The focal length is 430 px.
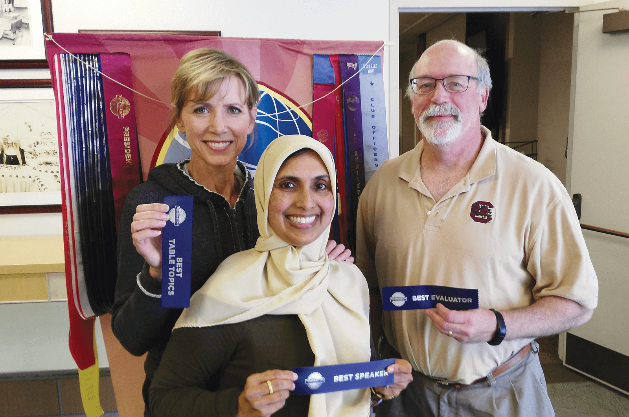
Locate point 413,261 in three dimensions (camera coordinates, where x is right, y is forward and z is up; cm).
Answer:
(38, 163, -20)

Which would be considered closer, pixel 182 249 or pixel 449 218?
pixel 182 249

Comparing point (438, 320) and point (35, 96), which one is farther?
point (35, 96)

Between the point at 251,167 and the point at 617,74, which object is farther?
the point at 617,74

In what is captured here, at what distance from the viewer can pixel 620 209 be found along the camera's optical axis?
3031 mm

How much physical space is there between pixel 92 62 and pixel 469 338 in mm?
1771

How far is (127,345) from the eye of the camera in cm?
132

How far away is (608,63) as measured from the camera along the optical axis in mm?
3006

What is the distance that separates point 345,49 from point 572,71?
220cm

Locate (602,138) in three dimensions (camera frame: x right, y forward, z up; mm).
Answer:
(2065, 3102, 504)

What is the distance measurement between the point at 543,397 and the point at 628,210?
2.02 meters

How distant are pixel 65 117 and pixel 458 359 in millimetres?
1770

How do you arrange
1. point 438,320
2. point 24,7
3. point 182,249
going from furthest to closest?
point 24,7 → point 438,320 → point 182,249

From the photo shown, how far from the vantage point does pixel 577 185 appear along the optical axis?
3.30m

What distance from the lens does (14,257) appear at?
8.18 feet

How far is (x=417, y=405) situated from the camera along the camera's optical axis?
65.9 inches

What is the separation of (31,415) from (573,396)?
3924mm

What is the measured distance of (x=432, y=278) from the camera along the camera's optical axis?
5.25 ft

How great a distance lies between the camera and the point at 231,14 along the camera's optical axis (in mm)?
2785

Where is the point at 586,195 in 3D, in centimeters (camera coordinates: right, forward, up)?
(205, 325, 10)

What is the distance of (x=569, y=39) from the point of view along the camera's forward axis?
15.5ft

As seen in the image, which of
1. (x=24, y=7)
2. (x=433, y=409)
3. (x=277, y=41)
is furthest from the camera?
(x=24, y=7)

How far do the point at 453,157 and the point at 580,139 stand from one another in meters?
2.16
